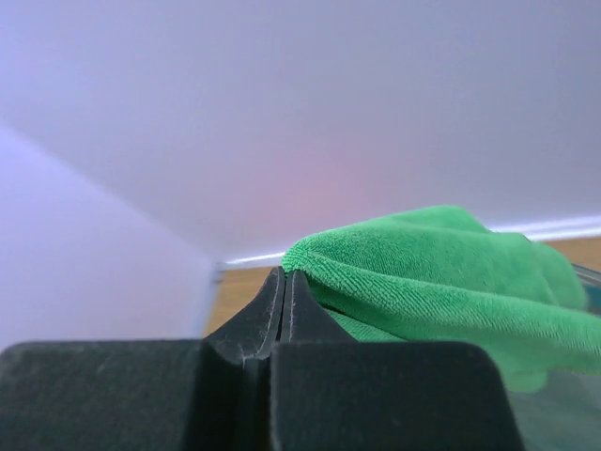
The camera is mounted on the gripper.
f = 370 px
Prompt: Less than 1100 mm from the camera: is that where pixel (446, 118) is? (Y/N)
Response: Y

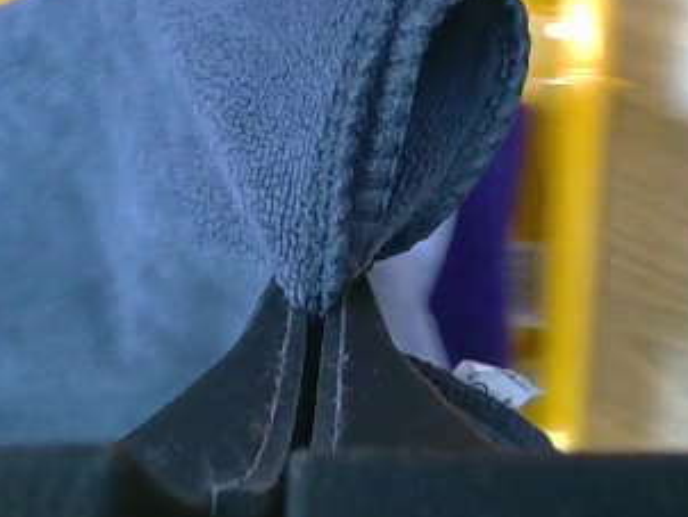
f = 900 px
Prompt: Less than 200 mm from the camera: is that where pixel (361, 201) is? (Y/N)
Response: Y

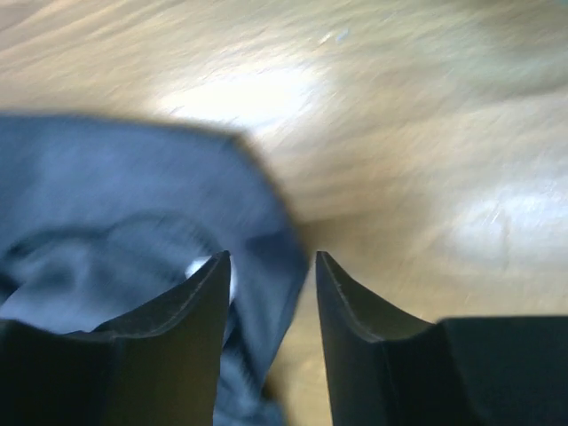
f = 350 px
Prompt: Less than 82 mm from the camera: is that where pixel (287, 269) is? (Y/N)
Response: N

